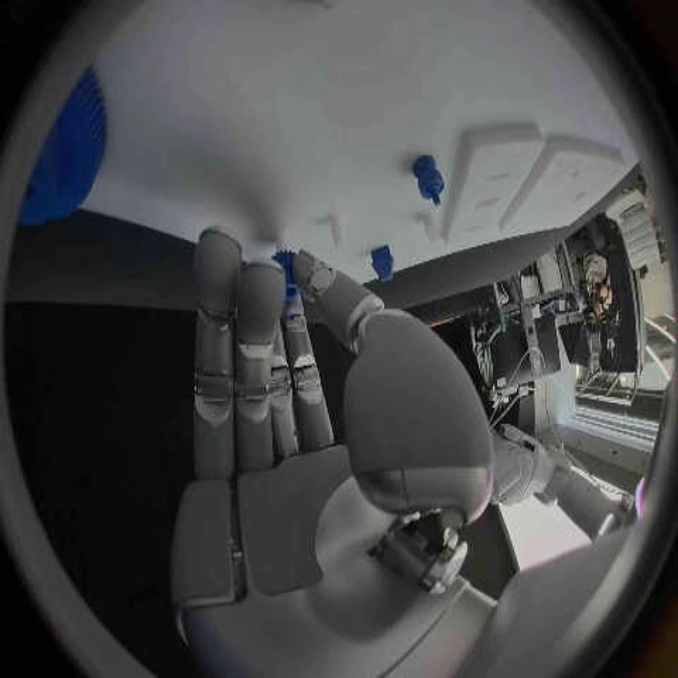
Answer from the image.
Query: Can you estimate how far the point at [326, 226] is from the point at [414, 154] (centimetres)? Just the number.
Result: 6.8
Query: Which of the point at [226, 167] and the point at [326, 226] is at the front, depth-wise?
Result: point at [226, 167]
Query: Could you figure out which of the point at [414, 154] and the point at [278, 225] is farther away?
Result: point at [278, 225]
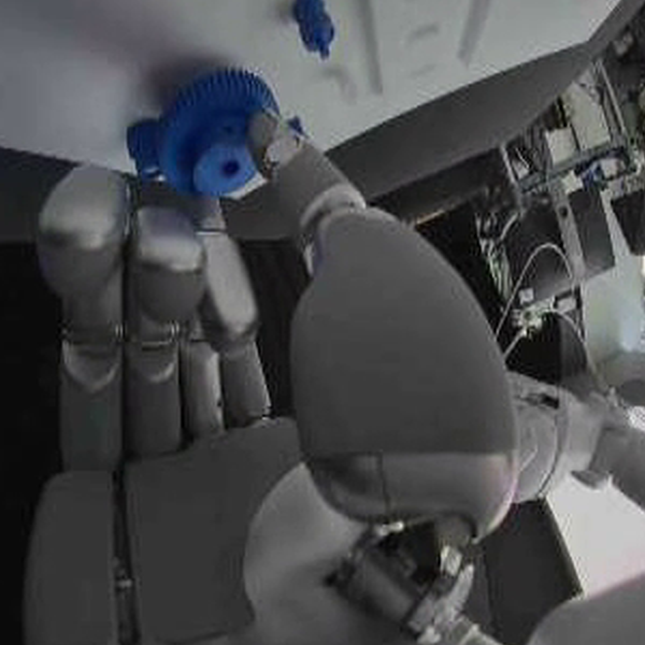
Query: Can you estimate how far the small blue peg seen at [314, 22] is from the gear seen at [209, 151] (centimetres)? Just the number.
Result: 5.7
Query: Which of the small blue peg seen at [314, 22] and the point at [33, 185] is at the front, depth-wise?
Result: small blue peg seen at [314, 22]
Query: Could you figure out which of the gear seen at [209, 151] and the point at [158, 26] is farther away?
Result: gear seen at [209, 151]
